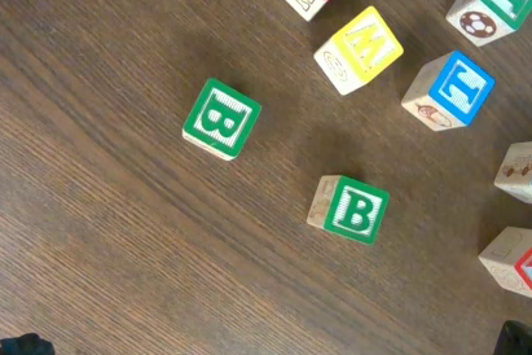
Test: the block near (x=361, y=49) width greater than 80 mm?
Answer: no
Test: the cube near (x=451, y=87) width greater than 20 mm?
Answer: yes
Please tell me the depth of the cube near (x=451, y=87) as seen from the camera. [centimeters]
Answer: approximately 22.5 cm
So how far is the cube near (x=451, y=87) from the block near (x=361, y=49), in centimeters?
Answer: approximately 5.4 cm
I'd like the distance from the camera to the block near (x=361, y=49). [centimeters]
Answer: approximately 21.6 cm
